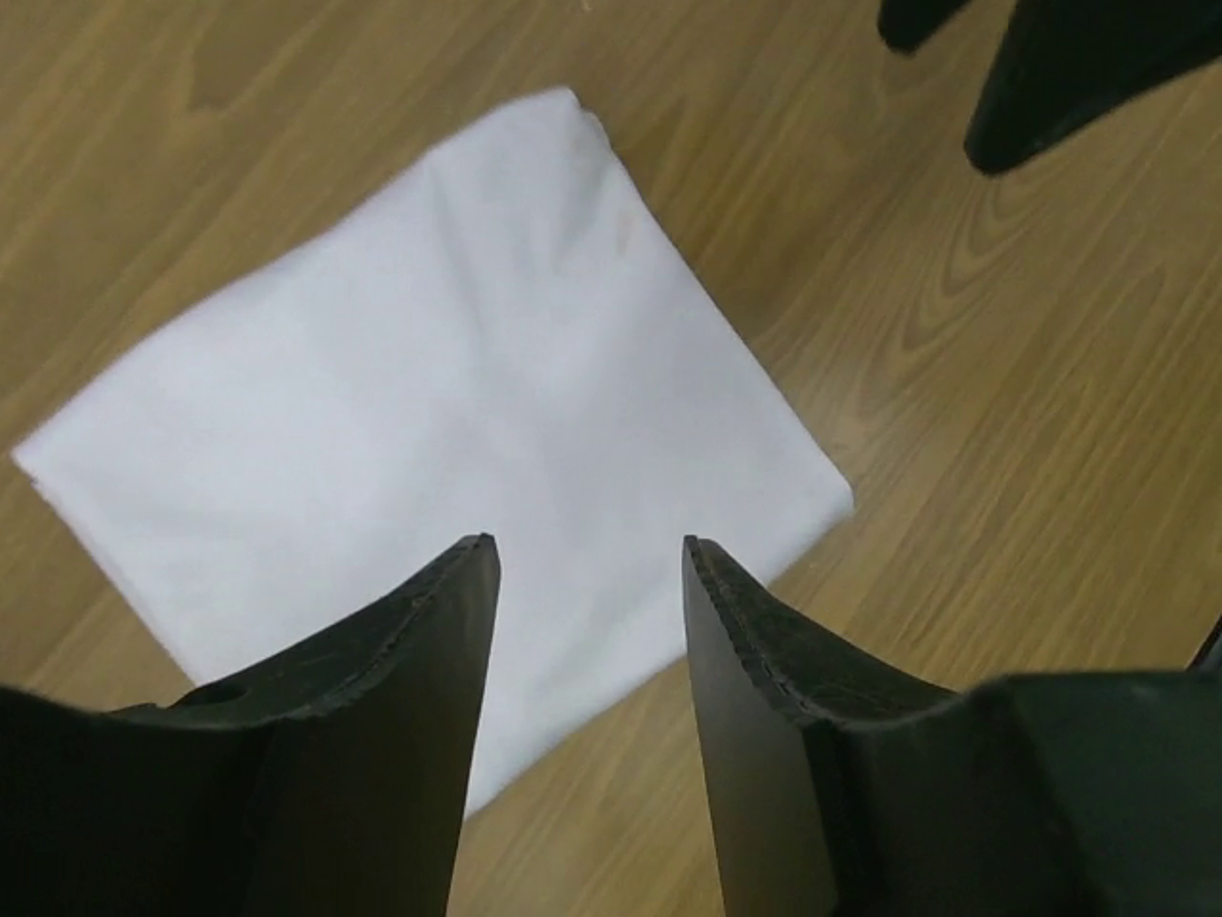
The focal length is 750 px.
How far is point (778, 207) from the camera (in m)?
0.305
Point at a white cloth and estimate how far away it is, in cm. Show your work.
Pixel: (493, 354)
Opposite edges: (186, 669), (696, 282)
Size in pixels = √((696 − 186)² + (669 − 282)²) = 640 px
True size ≈ 22.9 cm
Depth = focal length × true size ÷ size in pixels = 750 × 22.9 ÷ 640 = 26.8 cm
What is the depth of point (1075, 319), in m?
0.320
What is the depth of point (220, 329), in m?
0.268
